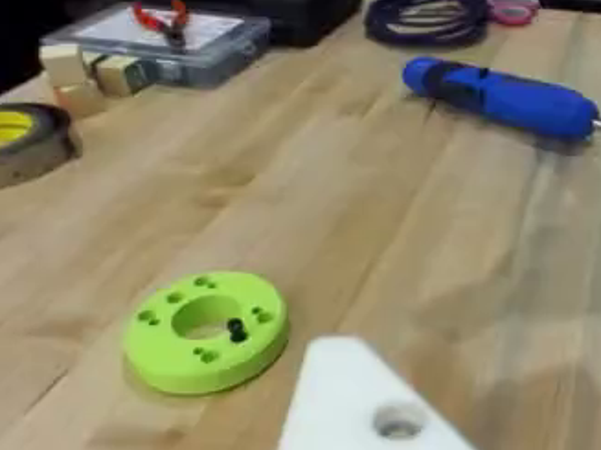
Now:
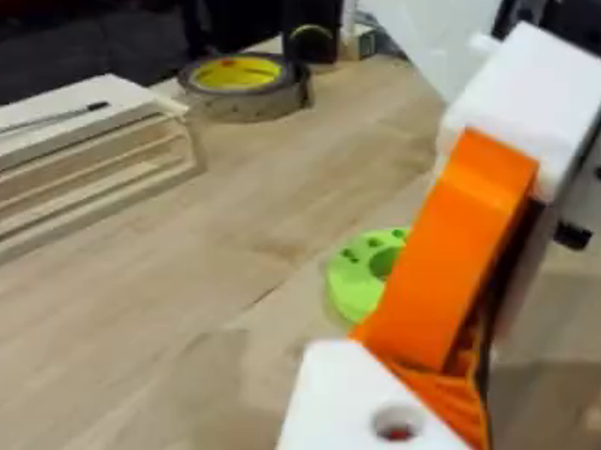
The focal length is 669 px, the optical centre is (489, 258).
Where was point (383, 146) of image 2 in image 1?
[172, 186]
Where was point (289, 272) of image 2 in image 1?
[78, 352]
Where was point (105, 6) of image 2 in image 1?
out of view
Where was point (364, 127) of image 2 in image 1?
[147, 169]
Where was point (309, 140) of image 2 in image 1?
[83, 195]
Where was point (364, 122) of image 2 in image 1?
[147, 163]
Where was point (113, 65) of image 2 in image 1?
out of view
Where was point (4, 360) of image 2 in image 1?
out of view
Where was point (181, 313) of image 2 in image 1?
out of view
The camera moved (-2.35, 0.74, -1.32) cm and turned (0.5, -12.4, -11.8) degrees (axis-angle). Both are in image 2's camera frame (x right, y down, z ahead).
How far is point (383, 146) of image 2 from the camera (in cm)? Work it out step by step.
Same point in image 1: (172, 186)
Lens distortion: small
With the camera's turn undone = (172, 186) rotated by (-0.5, 12.4, 11.8) degrees = (353, 152)
Disparity in x = 353 - 383 = -30 px
Pixels from centre = 353 - 489 = -136 px
Depth = (focal length · move right - pixels from centre · move ahead) / disparity = (669 · (-2.35) - (-136) · (-1.32)) / (-30) = (-1572.15 - 179.52) / (-30) = -1751.67 / (-30) = 58.4 cm
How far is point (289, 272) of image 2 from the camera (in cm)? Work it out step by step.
Same point in image 1: (78, 352)
Lens distortion: small
With the camera's turn undone = (78, 352) rotated by (-0.5, 12.4, 11.8) degrees = (246, 285)
Disparity in x = 246 - 289 = -43 px
Pixels from centre = 246 - 489 = -243 px
Depth = (focal length · move right - pixels from centre · move ahead) / disparity = (669 · (-2.35) - (-243) · (-1.32)) / (-43) = (-1572.15 - 320.76) / (-43) = -1892.91 / (-43) = 44.0 cm
